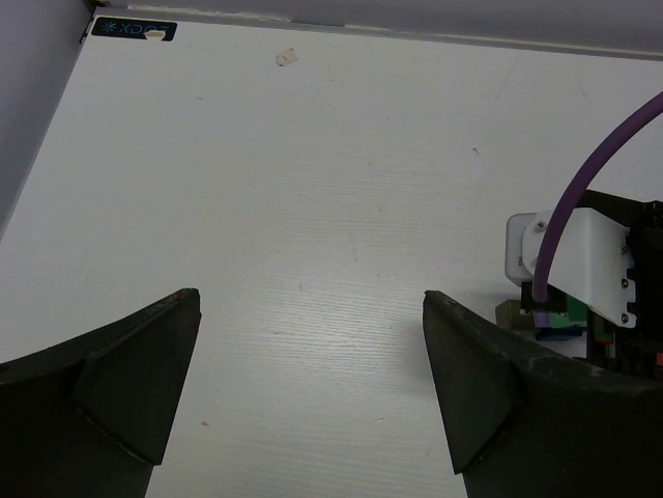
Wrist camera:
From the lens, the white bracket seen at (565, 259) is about 22.4cm away.
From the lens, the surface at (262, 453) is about 35.6cm away.
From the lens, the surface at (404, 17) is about 56.1cm away.
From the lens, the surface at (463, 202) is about 45.0cm away.
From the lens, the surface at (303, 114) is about 49.3cm away.
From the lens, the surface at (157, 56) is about 52.8cm away.
